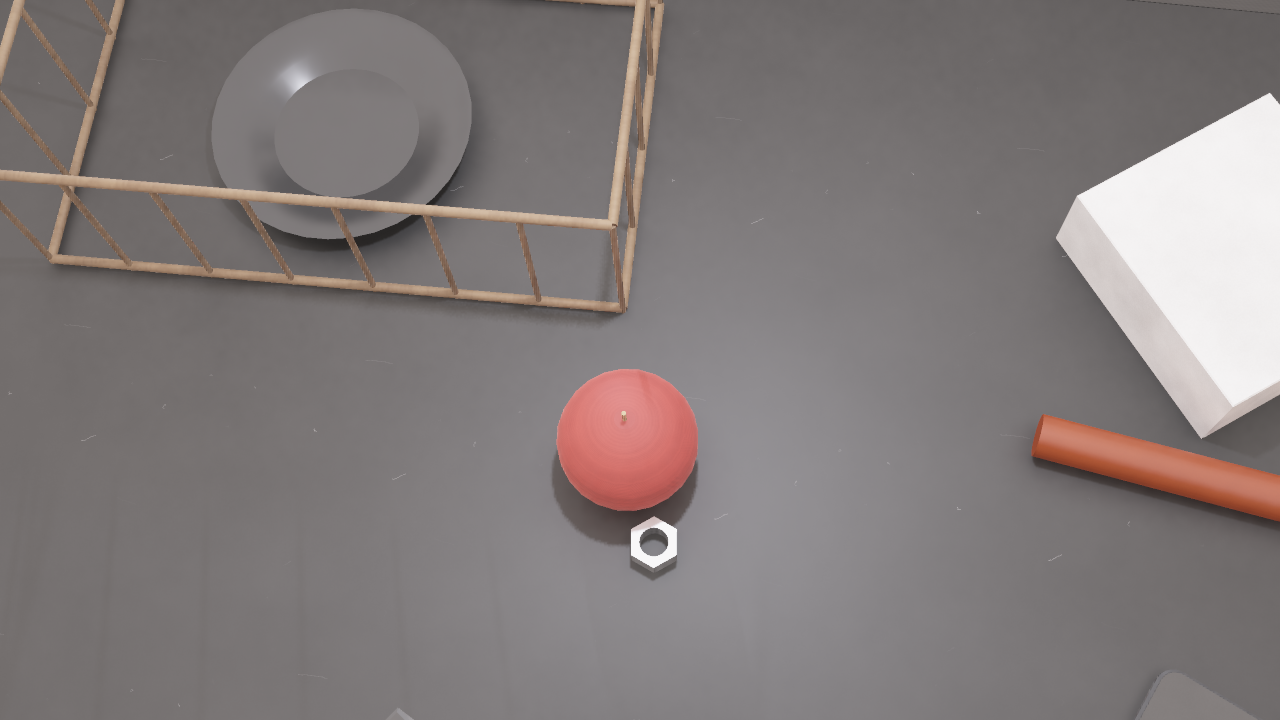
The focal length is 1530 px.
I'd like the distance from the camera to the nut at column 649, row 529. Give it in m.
0.863 m

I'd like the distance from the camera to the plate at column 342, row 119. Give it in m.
0.973 m

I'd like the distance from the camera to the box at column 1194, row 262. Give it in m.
0.858 m

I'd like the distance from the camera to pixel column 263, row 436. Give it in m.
0.903 m

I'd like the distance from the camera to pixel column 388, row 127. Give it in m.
0.970 m

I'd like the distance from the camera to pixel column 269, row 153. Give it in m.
0.964 m

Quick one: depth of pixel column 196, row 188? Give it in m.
0.828 m

